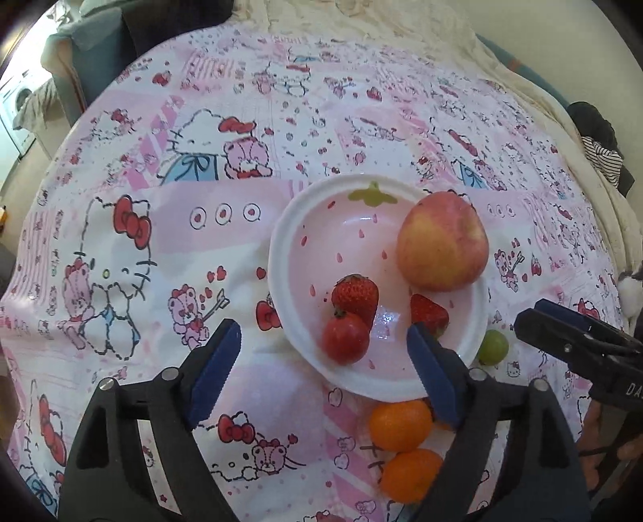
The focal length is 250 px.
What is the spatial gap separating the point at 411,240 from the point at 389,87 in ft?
1.104

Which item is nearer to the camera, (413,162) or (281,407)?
(281,407)

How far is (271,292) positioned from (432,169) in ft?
0.739

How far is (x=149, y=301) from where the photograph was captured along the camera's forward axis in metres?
0.150

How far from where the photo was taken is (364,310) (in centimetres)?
16.1

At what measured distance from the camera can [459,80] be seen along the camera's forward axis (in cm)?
52.0

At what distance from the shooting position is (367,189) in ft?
0.746

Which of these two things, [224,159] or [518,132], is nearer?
[224,159]

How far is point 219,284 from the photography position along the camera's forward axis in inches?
6.67

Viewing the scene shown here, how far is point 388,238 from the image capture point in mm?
228

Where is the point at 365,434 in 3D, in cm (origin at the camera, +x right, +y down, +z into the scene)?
(3.0, 12.8, 14.4)

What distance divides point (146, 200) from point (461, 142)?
40.7 centimetres

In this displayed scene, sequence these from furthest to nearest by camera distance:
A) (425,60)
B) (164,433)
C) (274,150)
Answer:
(425,60)
(274,150)
(164,433)

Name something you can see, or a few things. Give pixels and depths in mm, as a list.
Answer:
- cherry tomato (345, 337): 143 mm
- Hello Kitty cloth (160, 240): 164 mm
- apple (442, 240): 158 mm
- green fruit (492, 347): 170 mm

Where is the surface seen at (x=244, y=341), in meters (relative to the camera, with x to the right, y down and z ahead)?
(-0.054, 0.058, 0.158)

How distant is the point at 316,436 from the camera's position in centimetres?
13.4

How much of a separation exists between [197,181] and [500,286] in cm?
32.0

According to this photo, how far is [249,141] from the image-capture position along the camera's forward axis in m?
0.217
